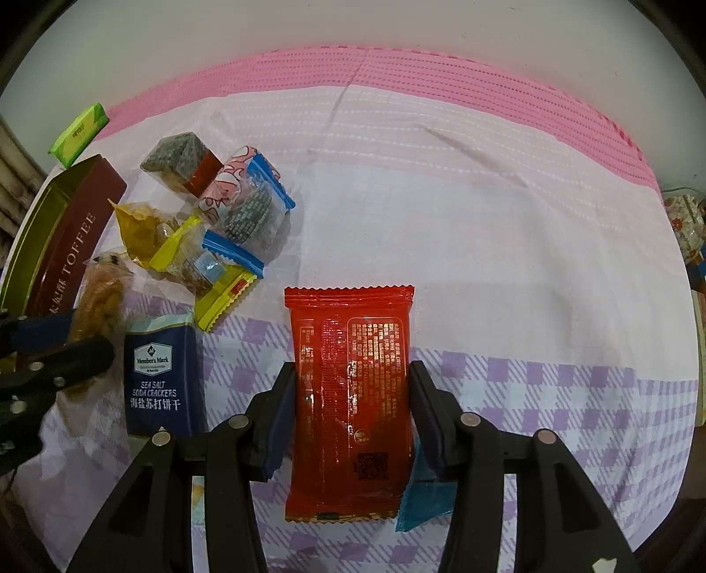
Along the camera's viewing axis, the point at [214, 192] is 11.4 centimeters out.
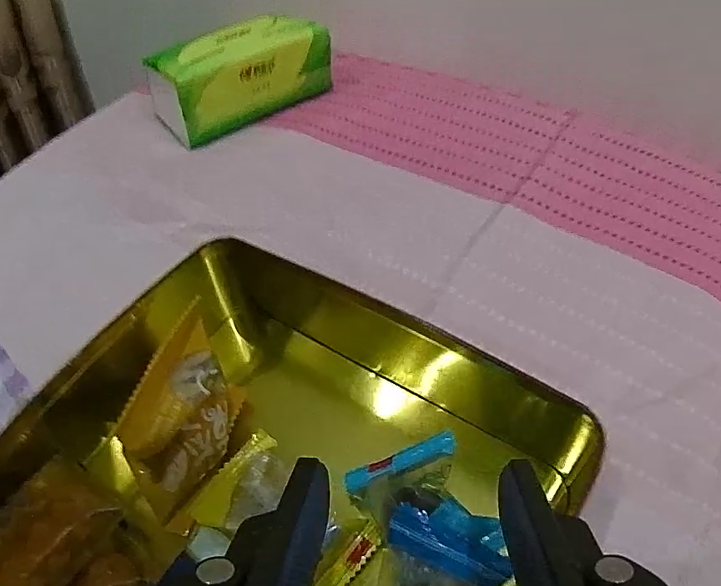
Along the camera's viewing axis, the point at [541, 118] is 34.8 centimeters out.
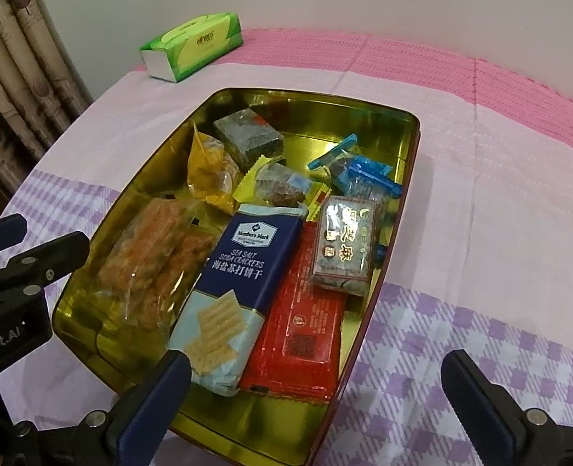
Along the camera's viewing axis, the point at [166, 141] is 21.4 centimeters out.
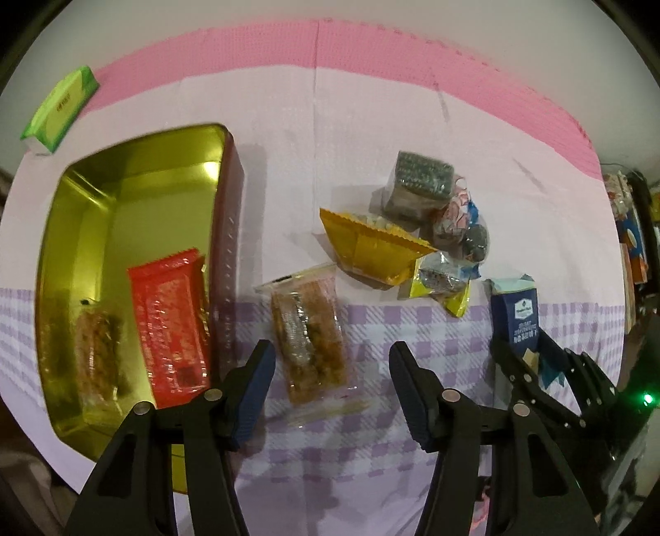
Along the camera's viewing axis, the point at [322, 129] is 18.2 centimeters out.
